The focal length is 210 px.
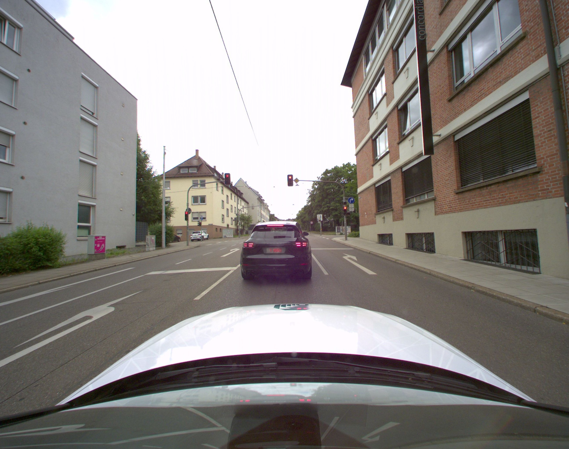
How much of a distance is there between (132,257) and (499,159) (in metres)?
17.0

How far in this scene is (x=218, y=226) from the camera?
40373 mm

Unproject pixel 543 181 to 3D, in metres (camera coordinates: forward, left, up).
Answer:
(5.40, -6.48, 1.05)

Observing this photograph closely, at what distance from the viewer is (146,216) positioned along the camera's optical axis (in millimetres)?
19761

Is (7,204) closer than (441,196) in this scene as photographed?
No

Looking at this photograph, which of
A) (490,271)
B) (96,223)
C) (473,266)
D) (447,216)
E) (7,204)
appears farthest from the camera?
(96,223)

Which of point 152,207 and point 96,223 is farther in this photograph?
point 152,207

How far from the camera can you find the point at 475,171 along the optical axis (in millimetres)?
7539

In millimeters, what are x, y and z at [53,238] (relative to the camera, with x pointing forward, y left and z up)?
(9147, 10111, -664)

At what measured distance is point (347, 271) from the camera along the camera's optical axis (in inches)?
277

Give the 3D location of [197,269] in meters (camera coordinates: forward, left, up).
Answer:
(7.71, 3.30, -1.67)

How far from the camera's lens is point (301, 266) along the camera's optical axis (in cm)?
544

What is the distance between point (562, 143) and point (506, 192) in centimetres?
167

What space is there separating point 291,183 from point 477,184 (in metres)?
13.9

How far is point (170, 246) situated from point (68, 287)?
13.4 m

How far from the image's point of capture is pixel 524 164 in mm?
5919

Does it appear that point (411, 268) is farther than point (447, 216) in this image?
No

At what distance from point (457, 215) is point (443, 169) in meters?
2.05

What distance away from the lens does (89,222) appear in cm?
1415

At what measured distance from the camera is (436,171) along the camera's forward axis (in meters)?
9.28

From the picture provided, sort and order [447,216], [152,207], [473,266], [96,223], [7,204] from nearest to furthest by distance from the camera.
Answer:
[473,266] → [447,216] → [7,204] → [96,223] → [152,207]

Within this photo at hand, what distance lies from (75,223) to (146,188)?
7172 millimetres

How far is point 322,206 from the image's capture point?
152ft
